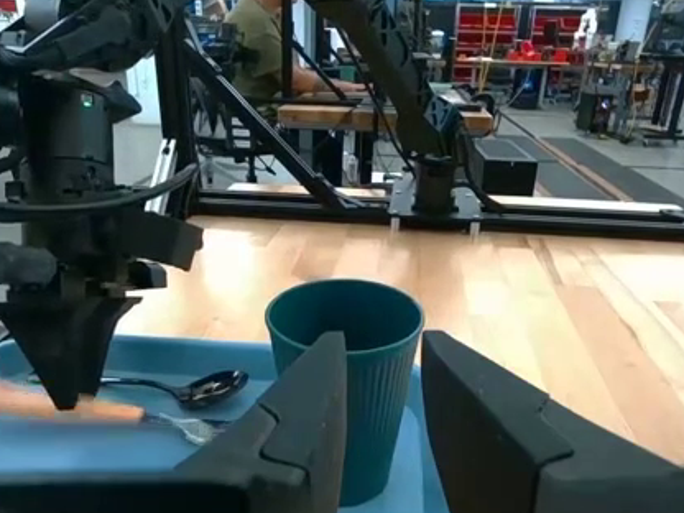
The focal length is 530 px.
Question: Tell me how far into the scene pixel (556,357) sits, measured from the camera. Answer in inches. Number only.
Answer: 17.2

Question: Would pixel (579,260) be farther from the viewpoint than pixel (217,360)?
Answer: yep

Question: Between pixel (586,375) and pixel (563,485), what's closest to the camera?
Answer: pixel (563,485)

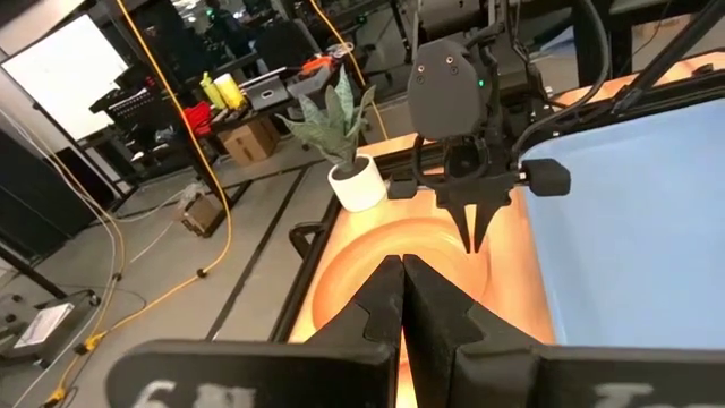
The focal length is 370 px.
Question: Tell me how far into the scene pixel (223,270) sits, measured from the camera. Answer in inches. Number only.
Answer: 105.9

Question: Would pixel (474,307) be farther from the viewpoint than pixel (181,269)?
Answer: nope

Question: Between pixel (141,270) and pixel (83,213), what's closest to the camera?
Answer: pixel (141,270)

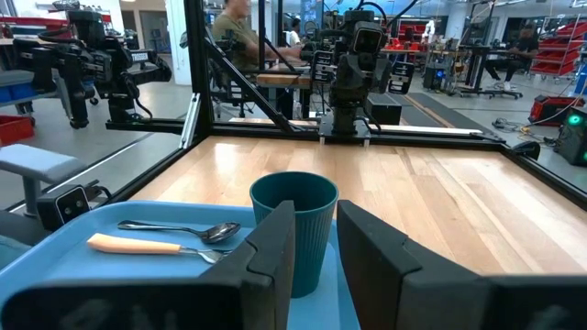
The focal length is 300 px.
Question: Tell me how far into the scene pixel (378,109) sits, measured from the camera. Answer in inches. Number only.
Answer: 85.5

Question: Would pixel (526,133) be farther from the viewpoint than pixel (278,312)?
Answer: yep

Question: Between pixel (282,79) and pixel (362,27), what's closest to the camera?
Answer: pixel (362,27)

